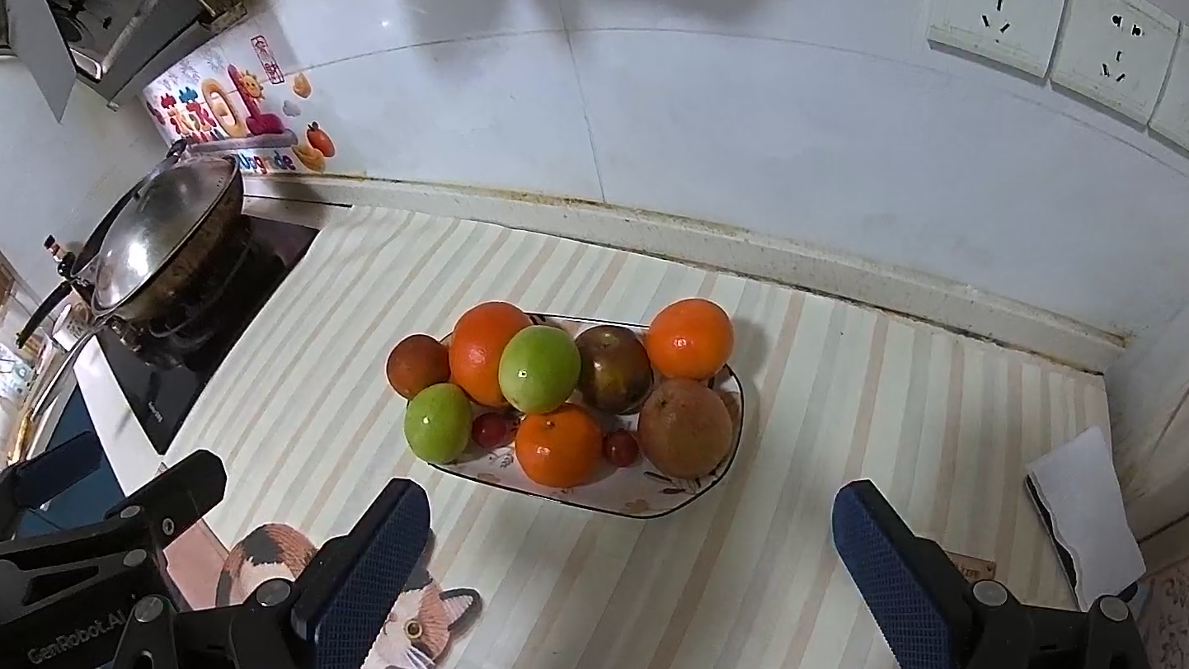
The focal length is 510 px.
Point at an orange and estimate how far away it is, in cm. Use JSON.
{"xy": [689, 336], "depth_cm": 36.0}
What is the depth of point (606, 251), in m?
0.529
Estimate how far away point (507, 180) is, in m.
0.532
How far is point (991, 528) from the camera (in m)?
0.305
